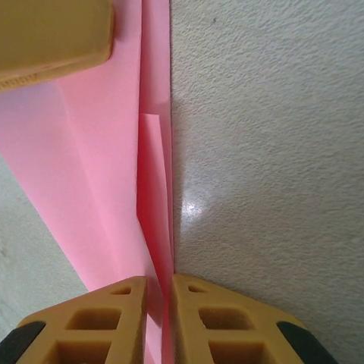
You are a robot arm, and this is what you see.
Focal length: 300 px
<question>distance from camera to the surface at x=152, y=79?</question>
<answer>The distance between the lens and the surface at x=152, y=79 is 78 mm.</answer>
<question>distance from camera to the paper at pixel x=101, y=174?</question>
<answer>The distance between the lens and the paper at pixel x=101, y=174 is 98 mm.</answer>
<question>distance from camera to the surface at x=99, y=47?</question>
<answer>The distance between the lens and the surface at x=99, y=47 is 70 mm.</answer>
<question>distance from camera to the surface at x=280, y=196?</question>
<answer>The distance between the lens and the surface at x=280, y=196 is 68 mm.</answer>
<question>distance from camera to the surface at x=217, y=315?</question>
<answer>The distance between the lens and the surface at x=217, y=315 is 73 mm.</answer>
